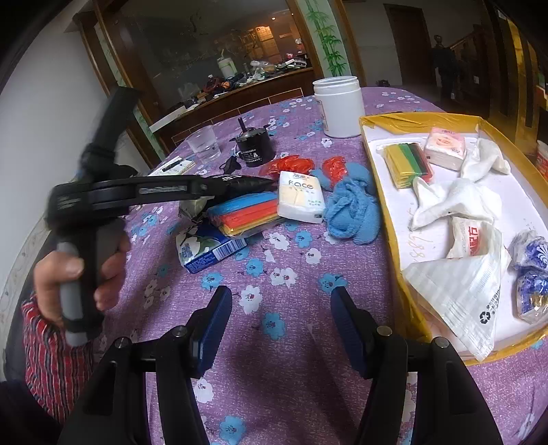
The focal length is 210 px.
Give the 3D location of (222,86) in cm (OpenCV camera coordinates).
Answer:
(-36.9, -96.2, 107.6)

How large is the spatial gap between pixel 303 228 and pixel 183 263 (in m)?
0.131

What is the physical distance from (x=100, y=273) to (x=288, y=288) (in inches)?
6.17

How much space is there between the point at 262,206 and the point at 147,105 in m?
1.659

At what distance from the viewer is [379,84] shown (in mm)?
3213

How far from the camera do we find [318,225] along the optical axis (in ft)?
0.710

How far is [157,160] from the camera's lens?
1.558 m

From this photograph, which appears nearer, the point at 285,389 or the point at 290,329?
the point at 285,389

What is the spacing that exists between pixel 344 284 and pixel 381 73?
4917 millimetres

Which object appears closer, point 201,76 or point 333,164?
point 333,164

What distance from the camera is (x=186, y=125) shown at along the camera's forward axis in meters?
1.229

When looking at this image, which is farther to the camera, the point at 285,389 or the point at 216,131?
the point at 216,131

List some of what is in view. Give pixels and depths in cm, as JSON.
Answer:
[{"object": "yellow box", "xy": [384, 205], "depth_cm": 14.3}, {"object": "striped cloths", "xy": [247, 212], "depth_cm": 20.9}, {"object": "blue rag", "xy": [353, 205], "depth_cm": 16.8}, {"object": "table", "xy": [274, 359], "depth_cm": 13.4}]

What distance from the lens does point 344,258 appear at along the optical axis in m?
0.178

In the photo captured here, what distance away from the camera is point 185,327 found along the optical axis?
0.258ft

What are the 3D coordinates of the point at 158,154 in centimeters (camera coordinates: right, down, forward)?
(-106.0, -71.3, 153.1)

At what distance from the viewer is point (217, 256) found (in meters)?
0.212

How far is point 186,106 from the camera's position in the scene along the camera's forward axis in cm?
124.5
